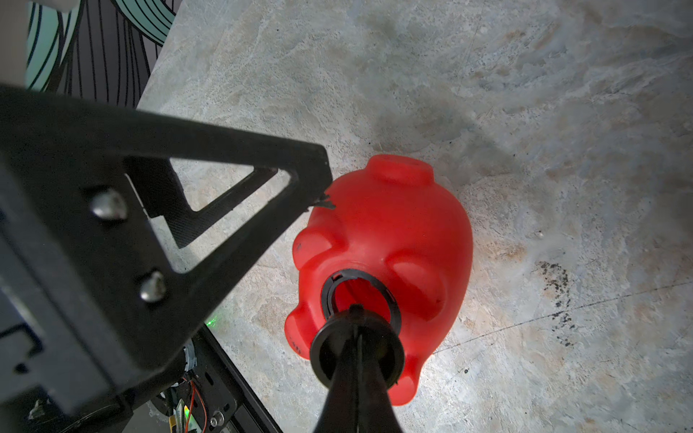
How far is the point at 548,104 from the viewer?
0.572ft

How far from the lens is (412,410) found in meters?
0.21

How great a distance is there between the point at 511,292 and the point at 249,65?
1.063 ft

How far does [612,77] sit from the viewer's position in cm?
16.2

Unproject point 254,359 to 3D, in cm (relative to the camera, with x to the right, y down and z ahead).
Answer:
(-11.0, 15.2, 27.3)

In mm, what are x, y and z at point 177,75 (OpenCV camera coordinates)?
(-221, -163, 308)

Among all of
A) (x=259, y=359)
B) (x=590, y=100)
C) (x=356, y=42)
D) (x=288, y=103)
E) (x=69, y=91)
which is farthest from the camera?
(x=69, y=91)

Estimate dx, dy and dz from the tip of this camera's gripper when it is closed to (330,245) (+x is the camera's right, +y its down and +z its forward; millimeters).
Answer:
(-11, -37, 18)

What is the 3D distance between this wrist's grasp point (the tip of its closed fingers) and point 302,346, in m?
0.05

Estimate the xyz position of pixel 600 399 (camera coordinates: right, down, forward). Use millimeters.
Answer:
(172, 121, 168)

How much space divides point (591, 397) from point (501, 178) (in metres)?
0.16

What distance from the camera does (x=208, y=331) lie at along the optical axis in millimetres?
295

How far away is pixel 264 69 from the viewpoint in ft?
0.86

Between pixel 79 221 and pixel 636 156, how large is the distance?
0.27 m

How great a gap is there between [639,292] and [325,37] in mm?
309

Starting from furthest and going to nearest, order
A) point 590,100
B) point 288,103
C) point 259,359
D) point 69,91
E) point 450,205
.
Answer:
1. point 69,91
2. point 259,359
3. point 288,103
4. point 590,100
5. point 450,205

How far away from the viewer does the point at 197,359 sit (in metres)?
0.29

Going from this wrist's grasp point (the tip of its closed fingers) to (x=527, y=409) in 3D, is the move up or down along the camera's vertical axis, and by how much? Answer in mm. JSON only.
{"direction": "down", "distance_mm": 87}

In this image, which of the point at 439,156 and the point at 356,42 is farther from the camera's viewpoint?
the point at 356,42

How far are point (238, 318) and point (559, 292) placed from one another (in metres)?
0.30

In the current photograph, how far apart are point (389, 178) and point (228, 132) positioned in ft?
0.26

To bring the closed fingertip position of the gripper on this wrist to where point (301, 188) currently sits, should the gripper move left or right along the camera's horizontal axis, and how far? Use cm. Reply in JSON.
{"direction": "left", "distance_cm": 1.9}

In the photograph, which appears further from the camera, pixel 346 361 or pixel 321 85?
pixel 321 85

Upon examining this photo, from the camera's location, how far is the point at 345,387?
0.07 m

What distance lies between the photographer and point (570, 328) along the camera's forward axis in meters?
0.17

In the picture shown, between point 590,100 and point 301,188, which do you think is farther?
point 590,100

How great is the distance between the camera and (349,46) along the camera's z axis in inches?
8.89
